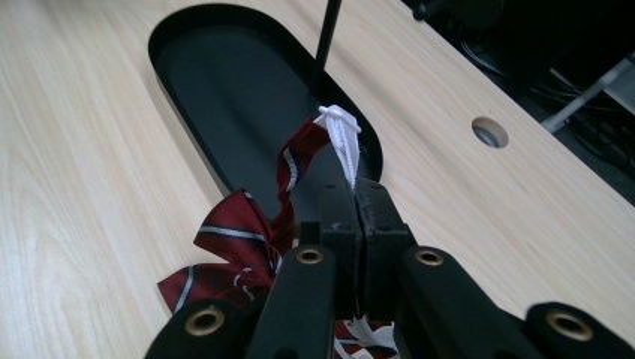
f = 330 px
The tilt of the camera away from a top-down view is 33 deg.
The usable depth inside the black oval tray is 1.0 inches.
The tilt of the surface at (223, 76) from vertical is 89 deg.
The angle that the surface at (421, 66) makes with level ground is 0 deg.
